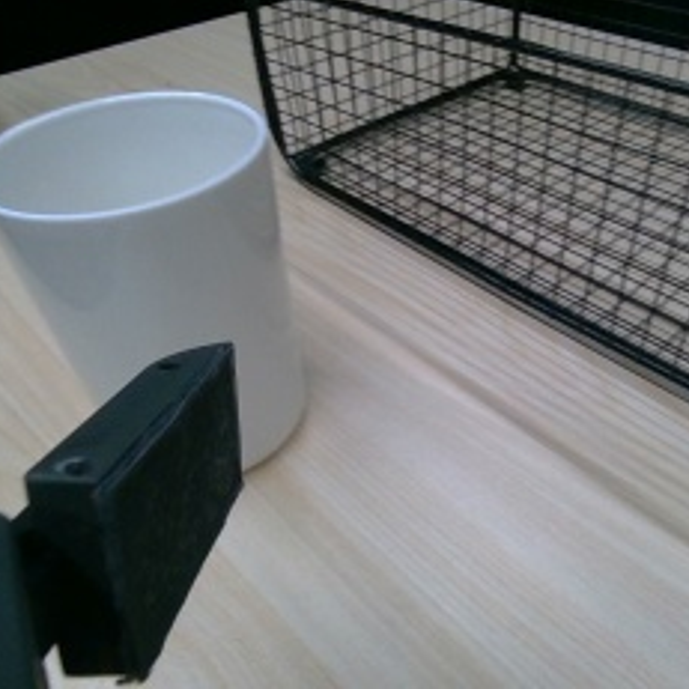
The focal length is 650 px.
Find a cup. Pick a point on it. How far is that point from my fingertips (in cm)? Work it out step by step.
Where the fingertips would meet: at (470, 368), depth ≈ 11.2 cm
Cup: at (120, 189), depth ≈ 20.1 cm
Ahead = object depth - fingertip depth = 20.1 - 11.2 = 8.9 cm
Right of the fingertips ≈ -10.2 cm
Down from the fingertips ≈ -5.1 cm
Total distance = √(ahead² + right² + down²) = √(8.9² + (-10.2)² + (-5.1)²) = 14.5 cm
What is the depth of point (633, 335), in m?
0.26
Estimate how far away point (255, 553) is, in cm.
19.0
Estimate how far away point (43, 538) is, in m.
0.06
